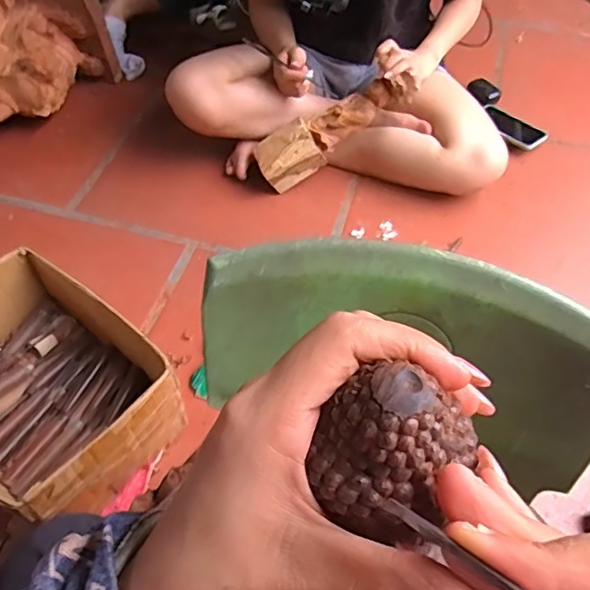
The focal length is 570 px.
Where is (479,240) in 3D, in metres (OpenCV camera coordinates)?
(0.336, -0.100, 1.035)

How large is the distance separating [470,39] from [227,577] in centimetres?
133.1

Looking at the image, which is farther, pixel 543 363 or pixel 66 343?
pixel 66 343

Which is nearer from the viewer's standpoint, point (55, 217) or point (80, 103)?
point (55, 217)

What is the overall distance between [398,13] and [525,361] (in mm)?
864

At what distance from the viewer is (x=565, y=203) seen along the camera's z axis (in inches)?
42.49

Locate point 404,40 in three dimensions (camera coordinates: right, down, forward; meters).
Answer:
(0.210, -0.487, 1.090)

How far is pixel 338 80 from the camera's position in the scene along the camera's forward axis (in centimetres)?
116.0

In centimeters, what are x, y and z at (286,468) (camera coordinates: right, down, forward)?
(-0.2, 5.0, 16.4)

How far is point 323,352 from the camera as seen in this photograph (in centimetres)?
16.5

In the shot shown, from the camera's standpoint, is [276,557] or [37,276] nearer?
[276,557]

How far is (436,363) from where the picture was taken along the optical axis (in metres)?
0.167

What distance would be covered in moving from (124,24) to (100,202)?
513 millimetres

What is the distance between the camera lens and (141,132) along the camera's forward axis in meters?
1.202

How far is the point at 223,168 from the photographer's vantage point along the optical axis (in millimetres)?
1150

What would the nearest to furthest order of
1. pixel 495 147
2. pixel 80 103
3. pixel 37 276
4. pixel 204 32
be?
pixel 37 276, pixel 495 147, pixel 80 103, pixel 204 32

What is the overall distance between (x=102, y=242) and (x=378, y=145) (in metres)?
0.530

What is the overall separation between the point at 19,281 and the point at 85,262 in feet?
0.623

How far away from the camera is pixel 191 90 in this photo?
0.975 m

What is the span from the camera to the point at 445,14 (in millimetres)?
1080

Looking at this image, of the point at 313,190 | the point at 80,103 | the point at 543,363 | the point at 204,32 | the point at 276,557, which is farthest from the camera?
the point at 204,32

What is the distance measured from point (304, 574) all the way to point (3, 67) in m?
1.272

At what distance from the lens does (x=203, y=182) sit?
113.9 centimetres
